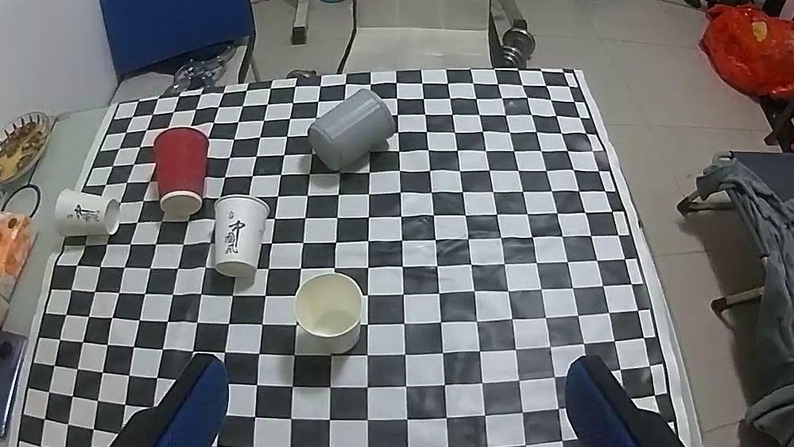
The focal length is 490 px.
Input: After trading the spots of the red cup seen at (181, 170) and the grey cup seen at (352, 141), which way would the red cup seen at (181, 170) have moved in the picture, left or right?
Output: Right.
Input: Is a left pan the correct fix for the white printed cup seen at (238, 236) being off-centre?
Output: Yes.
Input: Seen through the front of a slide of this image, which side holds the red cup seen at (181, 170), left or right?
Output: Left.
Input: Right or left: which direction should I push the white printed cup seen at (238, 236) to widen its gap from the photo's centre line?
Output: Left.
